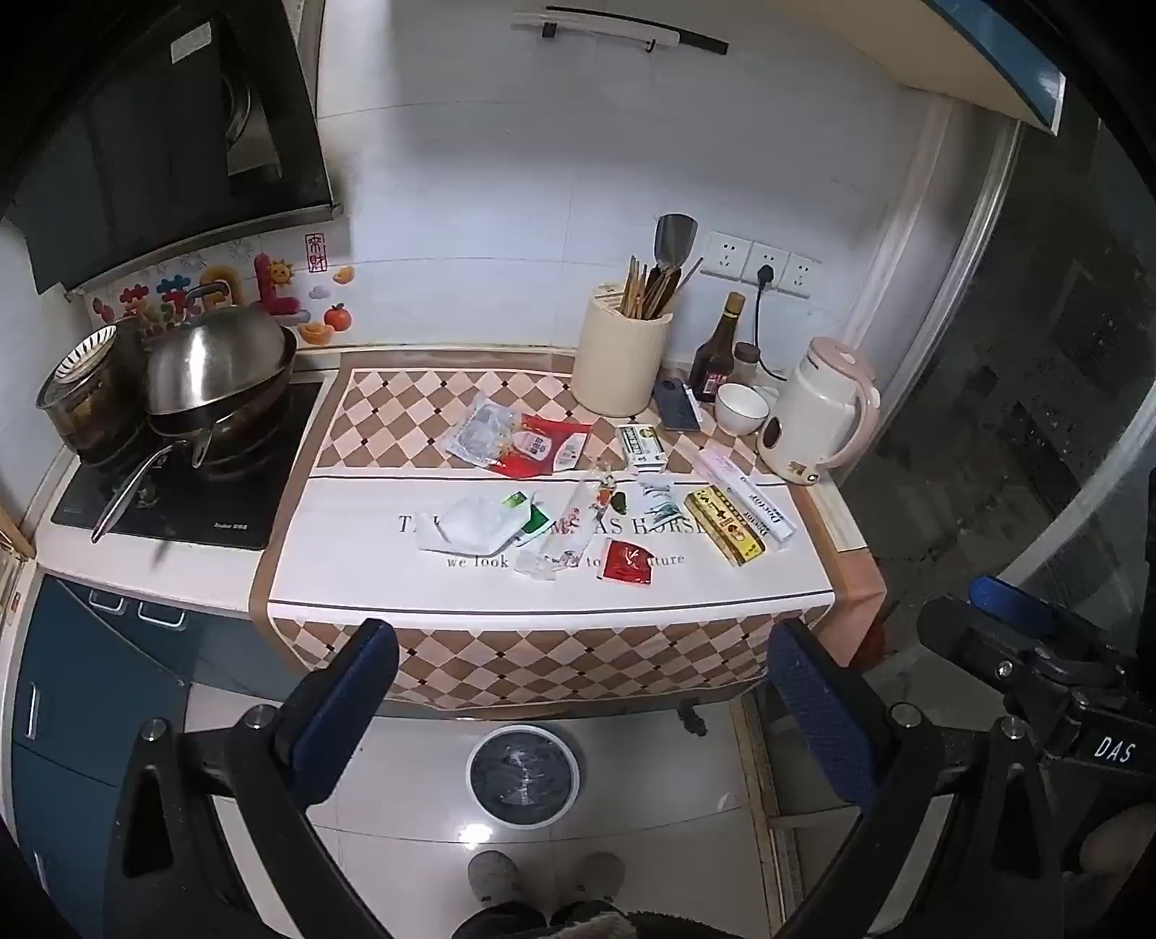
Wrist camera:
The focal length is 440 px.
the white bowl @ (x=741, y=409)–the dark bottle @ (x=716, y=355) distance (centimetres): 12
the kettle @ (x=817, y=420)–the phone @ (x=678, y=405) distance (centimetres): 29
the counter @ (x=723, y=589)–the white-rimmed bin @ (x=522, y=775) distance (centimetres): 79
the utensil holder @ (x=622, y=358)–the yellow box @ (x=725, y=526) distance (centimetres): 32
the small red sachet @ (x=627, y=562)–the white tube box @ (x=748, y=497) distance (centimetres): 24
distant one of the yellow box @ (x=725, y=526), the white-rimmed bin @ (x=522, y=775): white-rimmed bin
